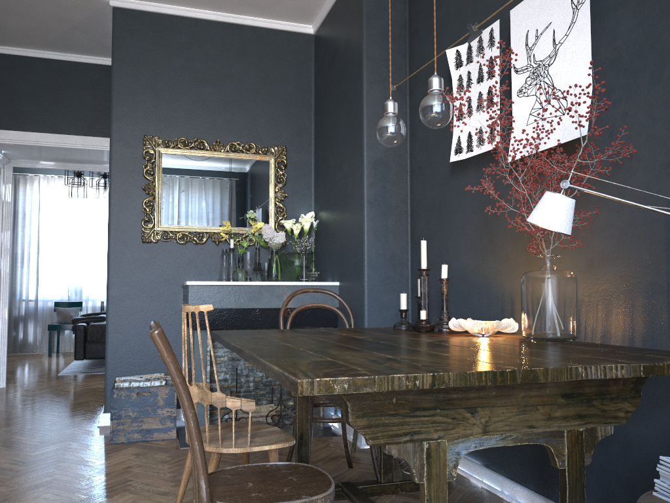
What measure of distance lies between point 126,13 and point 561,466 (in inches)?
162

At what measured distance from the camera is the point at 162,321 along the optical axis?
4132 mm

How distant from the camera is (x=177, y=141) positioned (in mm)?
4238

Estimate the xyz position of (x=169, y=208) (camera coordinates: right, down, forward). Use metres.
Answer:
(-1.19, -0.37, 4.17)

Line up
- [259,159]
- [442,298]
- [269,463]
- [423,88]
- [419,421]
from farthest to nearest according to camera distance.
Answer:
[259,159], [423,88], [442,298], [269,463], [419,421]

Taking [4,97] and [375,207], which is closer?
[375,207]

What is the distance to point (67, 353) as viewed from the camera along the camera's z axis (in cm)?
898

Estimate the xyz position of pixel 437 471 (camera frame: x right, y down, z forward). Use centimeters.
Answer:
(24, 49, 134)

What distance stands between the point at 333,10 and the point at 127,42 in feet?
4.91

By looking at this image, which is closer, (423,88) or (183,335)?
(183,335)

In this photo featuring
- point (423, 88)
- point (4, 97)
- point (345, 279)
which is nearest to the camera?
point (423, 88)

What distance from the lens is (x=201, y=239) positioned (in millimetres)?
4207

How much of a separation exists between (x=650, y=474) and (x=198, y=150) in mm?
3462

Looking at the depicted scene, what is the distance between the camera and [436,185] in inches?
127

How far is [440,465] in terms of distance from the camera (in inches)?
52.9

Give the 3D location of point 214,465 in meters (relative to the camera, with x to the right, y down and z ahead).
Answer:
(-0.41, 0.69, 1.95)

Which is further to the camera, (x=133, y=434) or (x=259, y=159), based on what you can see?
(x=259, y=159)

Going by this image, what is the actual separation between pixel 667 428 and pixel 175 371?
4.84ft

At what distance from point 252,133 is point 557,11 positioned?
8.82 feet

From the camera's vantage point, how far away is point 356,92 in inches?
143

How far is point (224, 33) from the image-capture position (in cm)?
439

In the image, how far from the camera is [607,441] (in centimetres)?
200

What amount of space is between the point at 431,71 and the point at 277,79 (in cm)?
158
